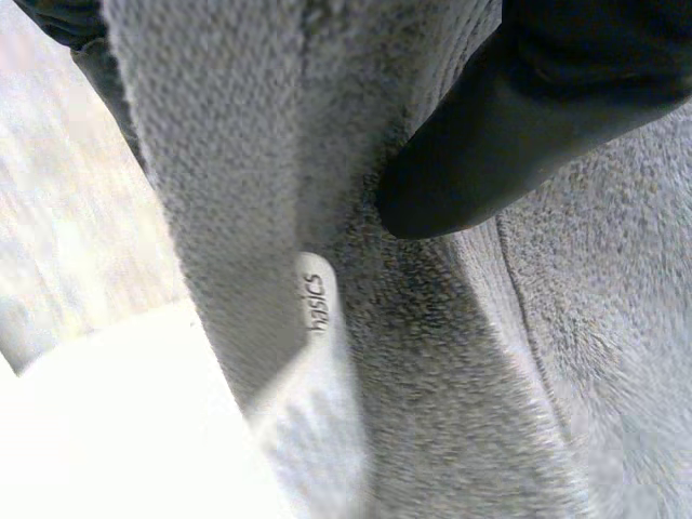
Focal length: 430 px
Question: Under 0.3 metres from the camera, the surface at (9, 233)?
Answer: no

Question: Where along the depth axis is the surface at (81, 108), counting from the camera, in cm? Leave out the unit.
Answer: 55.5

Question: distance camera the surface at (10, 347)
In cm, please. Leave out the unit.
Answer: 61.2

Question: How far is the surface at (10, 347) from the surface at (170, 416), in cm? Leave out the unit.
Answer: 32.8

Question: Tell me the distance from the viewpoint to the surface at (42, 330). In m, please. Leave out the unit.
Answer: 0.624

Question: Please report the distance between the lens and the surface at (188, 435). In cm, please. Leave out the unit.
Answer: 44.3

